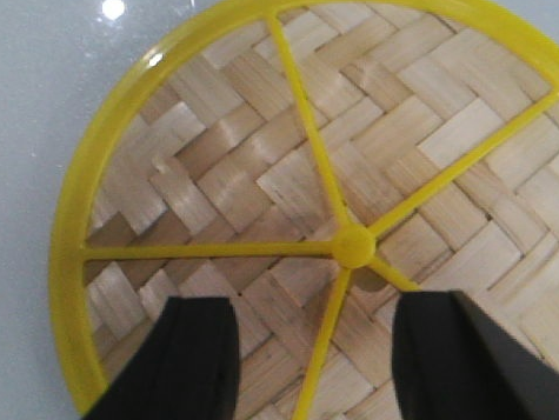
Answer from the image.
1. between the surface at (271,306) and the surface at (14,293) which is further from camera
surface at (14,293)
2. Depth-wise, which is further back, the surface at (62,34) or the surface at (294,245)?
surface at (62,34)
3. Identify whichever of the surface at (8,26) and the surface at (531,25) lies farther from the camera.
surface at (8,26)
